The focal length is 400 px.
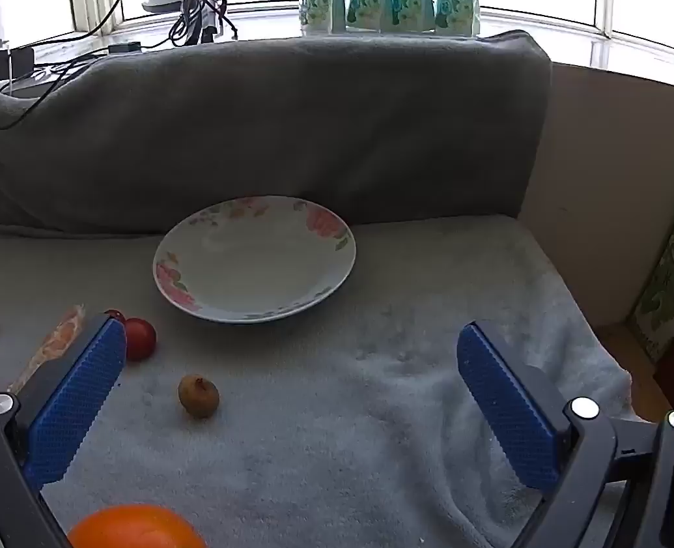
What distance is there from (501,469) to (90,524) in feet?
0.74

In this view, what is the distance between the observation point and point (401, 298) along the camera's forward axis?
345 millimetres

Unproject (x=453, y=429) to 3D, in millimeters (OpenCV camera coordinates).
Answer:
(77, 102, 240)

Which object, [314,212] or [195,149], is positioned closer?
[195,149]

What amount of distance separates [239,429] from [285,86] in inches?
11.16

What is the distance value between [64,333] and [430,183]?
0.37 meters

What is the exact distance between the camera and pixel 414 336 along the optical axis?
31.2 cm

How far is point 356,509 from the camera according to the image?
20.4 cm

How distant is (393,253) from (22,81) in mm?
481

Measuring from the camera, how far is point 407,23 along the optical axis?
45.8 cm

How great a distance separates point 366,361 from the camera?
0.966 ft

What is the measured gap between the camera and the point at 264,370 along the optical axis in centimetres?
28.7

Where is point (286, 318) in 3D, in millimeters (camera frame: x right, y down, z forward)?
(-40, 37, 327)

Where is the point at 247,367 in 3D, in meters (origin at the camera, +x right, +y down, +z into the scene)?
(-0.065, 0.071, 0.289)

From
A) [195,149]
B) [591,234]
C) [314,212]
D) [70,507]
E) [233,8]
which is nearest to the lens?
[70,507]

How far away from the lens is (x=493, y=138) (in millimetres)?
371

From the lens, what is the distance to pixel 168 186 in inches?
14.85

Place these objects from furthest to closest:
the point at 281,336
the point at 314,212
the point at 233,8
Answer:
the point at 233,8 → the point at 314,212 → the point at 281,336

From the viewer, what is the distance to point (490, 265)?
371 millimetres

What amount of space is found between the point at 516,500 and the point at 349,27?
0.55 metres

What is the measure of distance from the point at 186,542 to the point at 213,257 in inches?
10.67

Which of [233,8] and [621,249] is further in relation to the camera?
[233,8]

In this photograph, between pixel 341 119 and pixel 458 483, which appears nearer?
pixel 458 483
